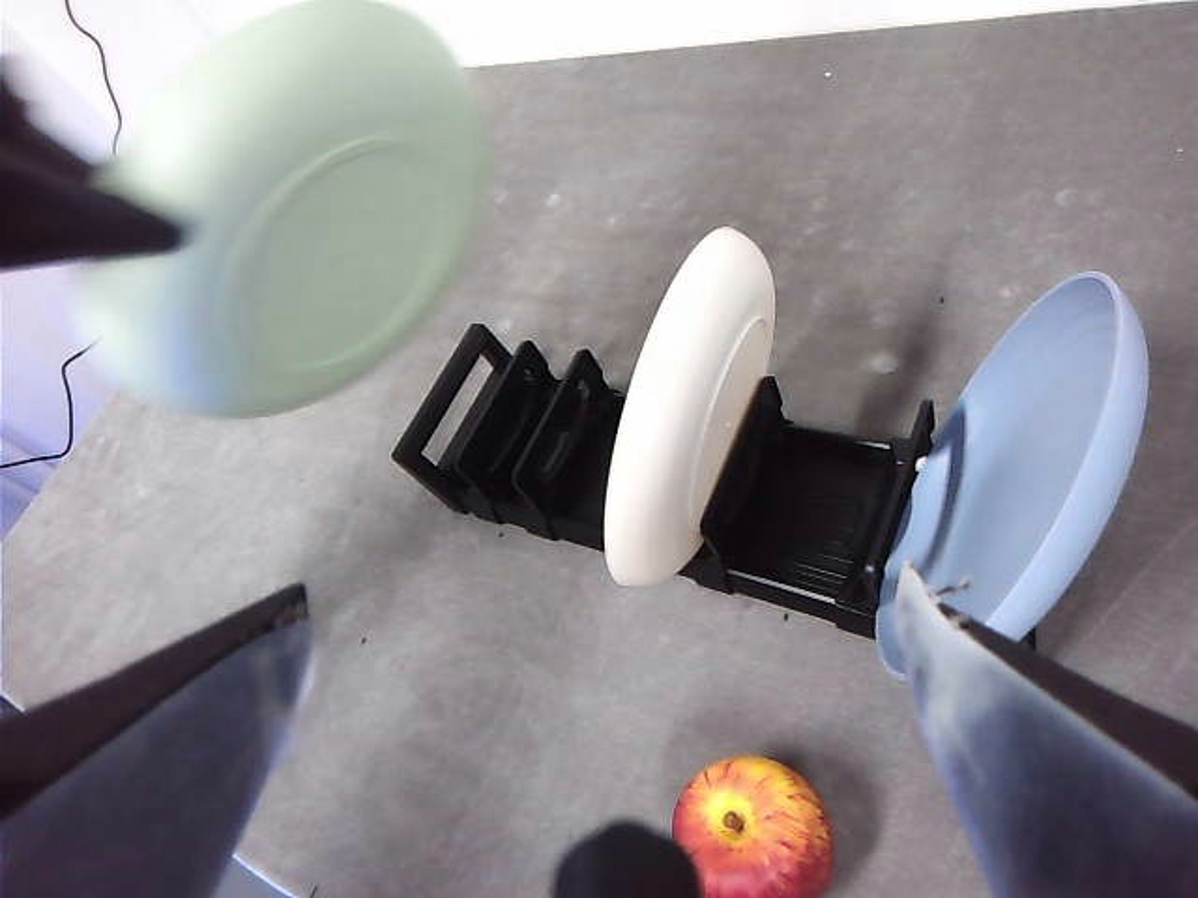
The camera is 46.5 cm above the tabletop.
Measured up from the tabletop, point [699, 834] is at 5.8 cm.
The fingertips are 34.9 cm off the tabletop.
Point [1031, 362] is 8.1 cm above the tabletop.
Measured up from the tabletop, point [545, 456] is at 4.7 cm.
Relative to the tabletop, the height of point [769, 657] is 0.0 cm.
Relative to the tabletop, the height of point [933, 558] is 1.6 cm.
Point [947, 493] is 1.9 cm above the tabletop.
